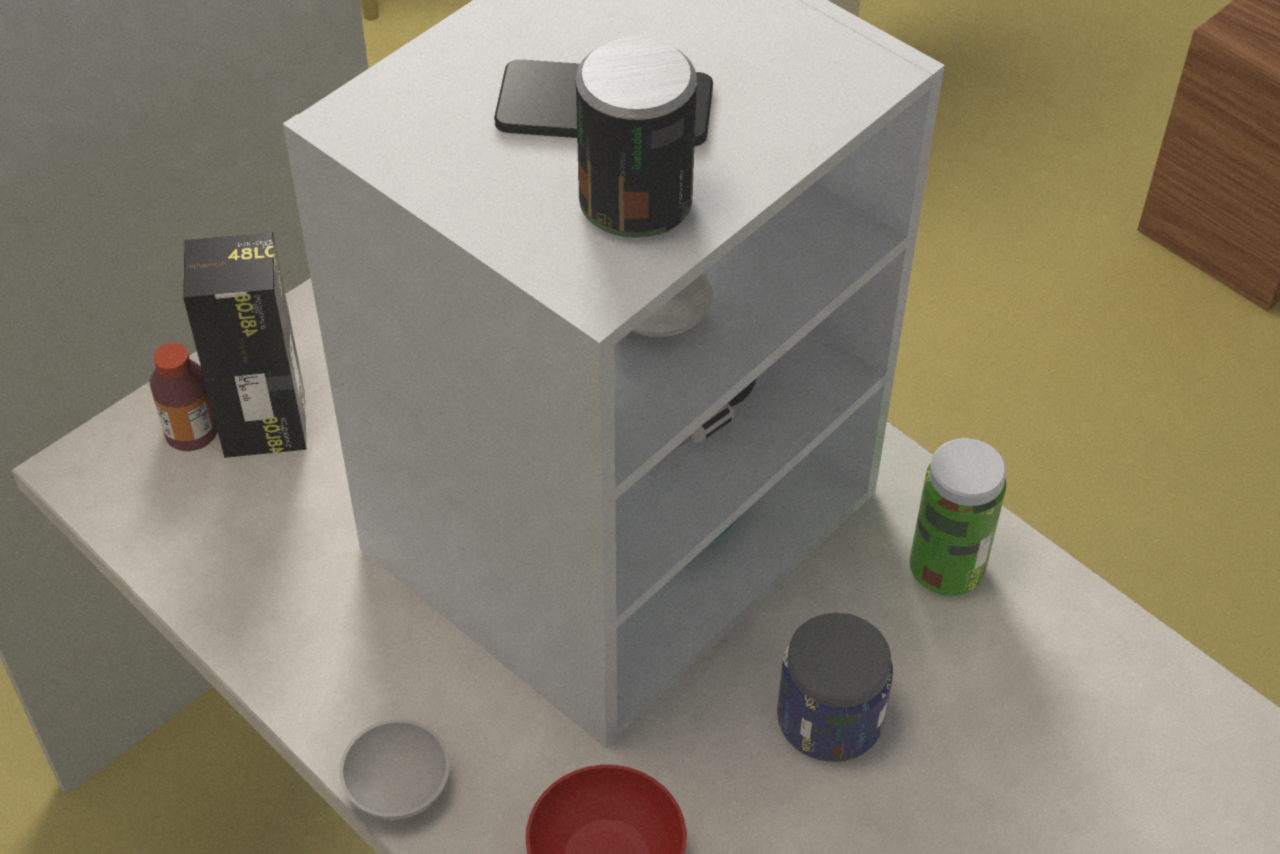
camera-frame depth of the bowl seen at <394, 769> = 5.1 ft
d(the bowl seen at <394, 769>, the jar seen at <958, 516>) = 1.6 ft
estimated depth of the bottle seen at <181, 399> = 5.6 ft
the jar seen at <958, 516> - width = 0.2 ft
